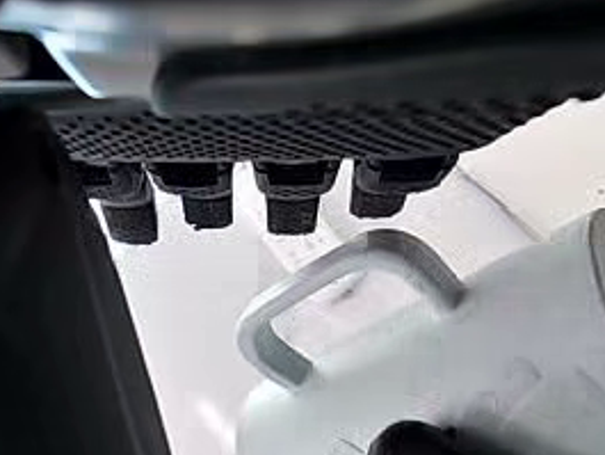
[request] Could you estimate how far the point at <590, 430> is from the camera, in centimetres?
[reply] I'd say 14.5 centimetres.
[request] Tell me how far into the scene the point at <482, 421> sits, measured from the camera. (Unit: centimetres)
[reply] Somewhere near 15.7 centimetres.
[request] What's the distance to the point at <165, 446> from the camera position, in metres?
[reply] It's roughly 0.071 metres from the lens.
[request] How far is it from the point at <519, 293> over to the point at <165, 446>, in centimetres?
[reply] I'd say 10.8 centimetres.
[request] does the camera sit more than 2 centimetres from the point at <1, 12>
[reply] Yep
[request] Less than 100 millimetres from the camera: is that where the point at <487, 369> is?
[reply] Nope
